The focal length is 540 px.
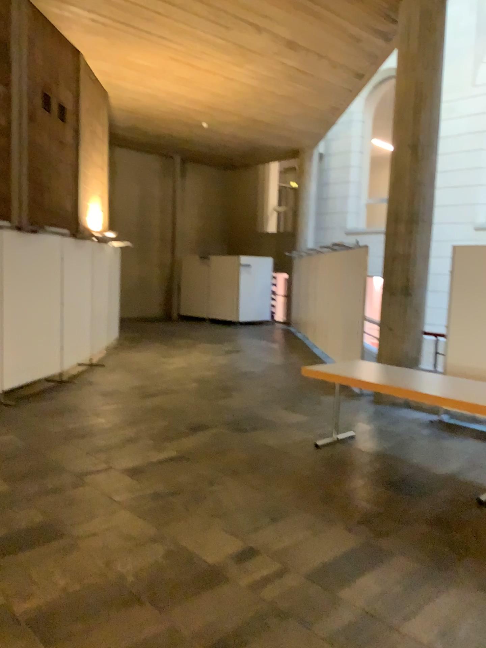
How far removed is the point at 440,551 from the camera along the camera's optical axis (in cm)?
315

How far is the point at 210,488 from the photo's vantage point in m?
3.90

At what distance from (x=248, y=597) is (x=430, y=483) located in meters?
2.12

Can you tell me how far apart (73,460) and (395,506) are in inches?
98.0

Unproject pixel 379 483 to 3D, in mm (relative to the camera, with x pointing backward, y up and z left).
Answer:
(-4141, -1280, -1058)

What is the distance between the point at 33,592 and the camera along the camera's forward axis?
2.61 m

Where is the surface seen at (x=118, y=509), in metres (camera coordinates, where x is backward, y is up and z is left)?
(-3.54, -1.26, 0.81)

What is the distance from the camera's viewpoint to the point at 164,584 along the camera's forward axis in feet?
8.90

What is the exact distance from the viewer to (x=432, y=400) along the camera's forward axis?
4.04 meters

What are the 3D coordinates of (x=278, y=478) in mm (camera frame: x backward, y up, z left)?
(-4141, -1241, -280)

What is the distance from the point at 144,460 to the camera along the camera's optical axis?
14.4ft

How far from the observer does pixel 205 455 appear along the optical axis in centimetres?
454

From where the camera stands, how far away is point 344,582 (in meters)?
2.80

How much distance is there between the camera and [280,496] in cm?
382

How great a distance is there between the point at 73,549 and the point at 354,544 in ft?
5.32

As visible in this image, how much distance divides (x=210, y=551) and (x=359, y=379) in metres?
2.09
